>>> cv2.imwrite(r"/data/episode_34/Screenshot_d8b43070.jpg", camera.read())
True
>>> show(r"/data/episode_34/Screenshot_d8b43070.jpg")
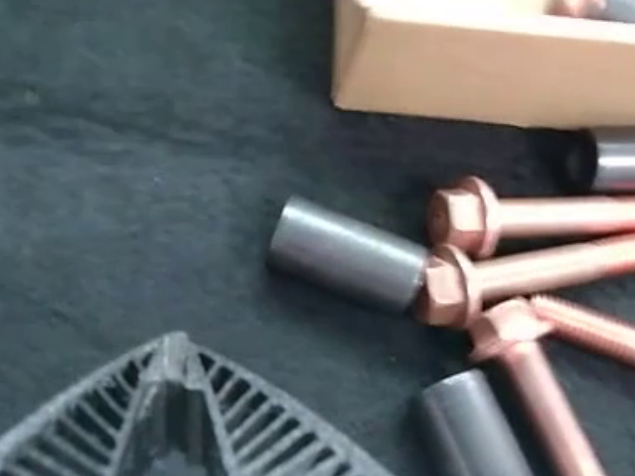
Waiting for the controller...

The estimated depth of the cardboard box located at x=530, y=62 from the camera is 0.180 metres.
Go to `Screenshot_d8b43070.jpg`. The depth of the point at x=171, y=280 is 0.173 metres.
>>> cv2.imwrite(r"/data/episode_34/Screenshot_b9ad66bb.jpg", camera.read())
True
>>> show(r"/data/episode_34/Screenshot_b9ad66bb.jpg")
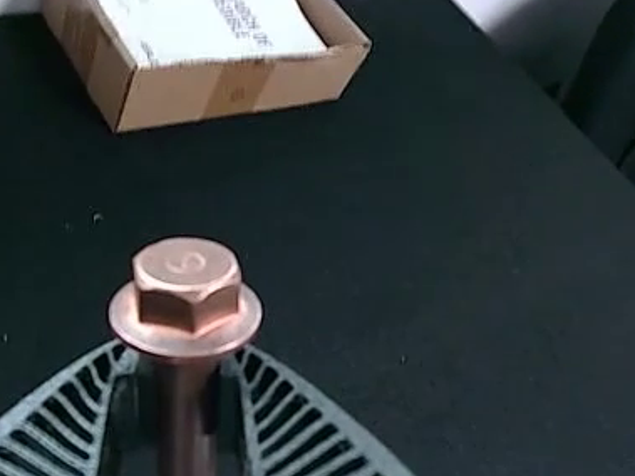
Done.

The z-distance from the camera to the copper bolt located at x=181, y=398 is 0.108 metres.
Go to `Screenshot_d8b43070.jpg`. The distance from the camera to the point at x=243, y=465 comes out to 0.096 metres.
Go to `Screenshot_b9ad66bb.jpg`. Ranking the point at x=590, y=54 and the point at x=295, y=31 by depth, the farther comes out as the point at x=590, y=54.
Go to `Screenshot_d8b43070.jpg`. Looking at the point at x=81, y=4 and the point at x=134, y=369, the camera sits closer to the point at x=134, y=369.
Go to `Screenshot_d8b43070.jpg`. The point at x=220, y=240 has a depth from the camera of 0.178 metres.
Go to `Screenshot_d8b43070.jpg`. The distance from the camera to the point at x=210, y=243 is 0.178 metres.
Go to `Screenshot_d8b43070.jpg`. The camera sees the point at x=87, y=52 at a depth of 0.194 metres.
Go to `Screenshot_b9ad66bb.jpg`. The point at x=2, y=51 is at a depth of 0.448 metres.
